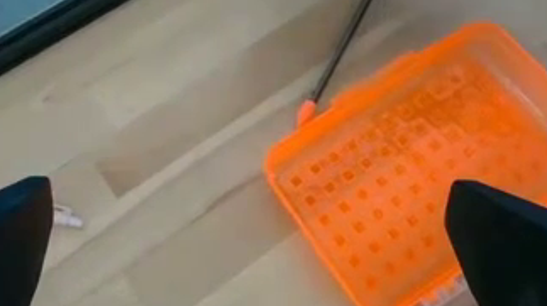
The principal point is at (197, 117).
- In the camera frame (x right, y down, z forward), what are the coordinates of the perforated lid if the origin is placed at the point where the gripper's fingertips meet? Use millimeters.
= (195, -21, 306)
